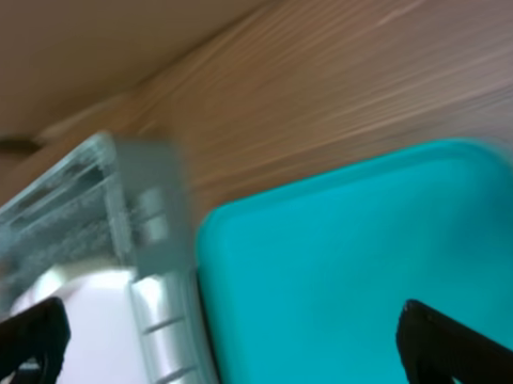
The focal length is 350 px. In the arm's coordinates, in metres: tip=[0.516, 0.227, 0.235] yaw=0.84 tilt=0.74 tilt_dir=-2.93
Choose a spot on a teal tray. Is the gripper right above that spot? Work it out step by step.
Teal tray: pixel (403, 227)
Spot straight below the gripper: (402, 228)
Offset right in the image ≈ 0.000 m
Offset up in the image ≈ 0.000 m
Image right, in the arm's axes = (cos(yaw), sin(yaw)) = (cos(0.84), sin(0.84)) = (0.667, 0.745)
Image up, in the arm's axes = (-sin(yaw), cos(yaw)) = (-0.745, 0.667)
Move = offset right × image right + offset up × image up = 0.000 × (0.667, 0.745) + 0.000 × (-0.745, 0.667) = (0.000, 0.000) m
Target = tip + move = (0.516, 0.227) + (0.000, 0.000) = (0.516, 0.227) m
Distance to move = √(0.000² + 0.000²) = 0.000 m
Lined up (within 0.02 m)? 0.000 < 0.02, so yes
